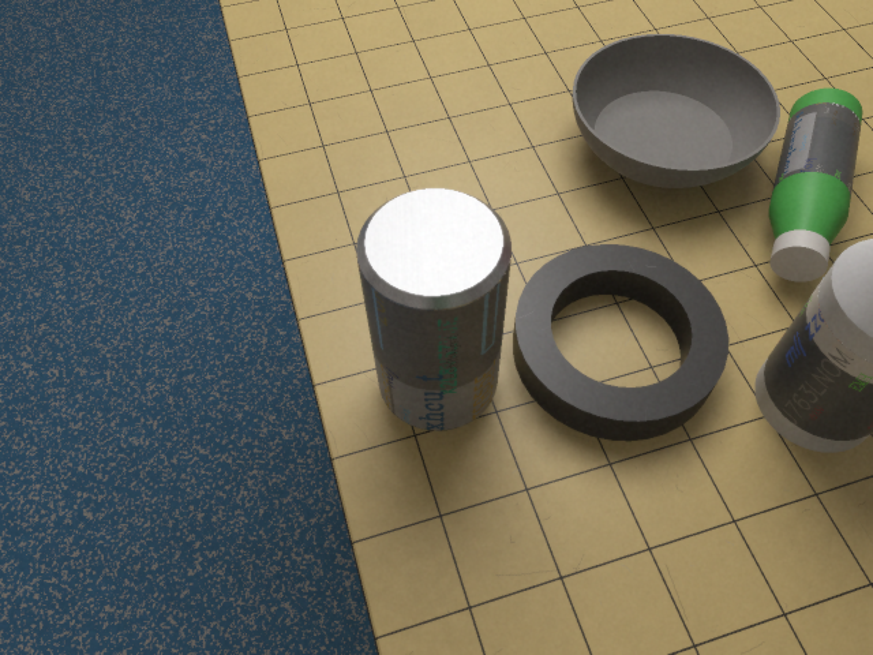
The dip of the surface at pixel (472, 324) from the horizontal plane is 90 degrees.
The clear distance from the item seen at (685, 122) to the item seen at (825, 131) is 0.5 in.
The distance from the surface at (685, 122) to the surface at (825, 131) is 3.6 in.
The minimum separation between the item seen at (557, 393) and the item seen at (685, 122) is 2.0 in.
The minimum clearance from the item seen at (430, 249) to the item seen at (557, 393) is 0.4 in.
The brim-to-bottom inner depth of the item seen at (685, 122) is 1.3 in.
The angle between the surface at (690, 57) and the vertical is 22 degrees.
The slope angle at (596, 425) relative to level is 90 degrees.
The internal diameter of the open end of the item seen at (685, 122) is 5.0 in.
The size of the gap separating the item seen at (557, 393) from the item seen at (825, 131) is 1.9 in.
